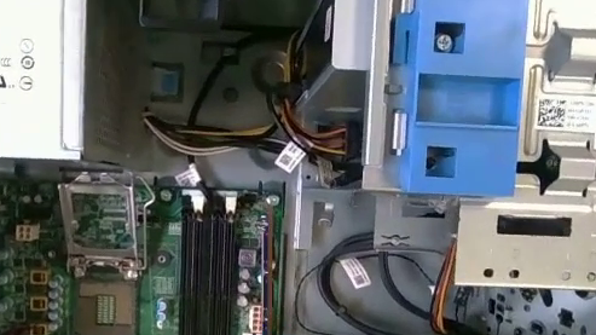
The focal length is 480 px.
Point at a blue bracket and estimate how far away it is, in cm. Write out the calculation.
Pixel: (463, 74)
Edge pixels: (395, 72), (522, 81)
Size in pixels = √((522 − 395)² + (81 − 72)²) = 127 px
Real size ≈ 4.4 cm
Distance from the camera = focal length × real size / size in pixels = 480 × 4.4 / 127 = 16.6 cm
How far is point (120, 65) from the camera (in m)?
0.234
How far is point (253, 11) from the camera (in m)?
0.277
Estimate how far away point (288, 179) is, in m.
0.330
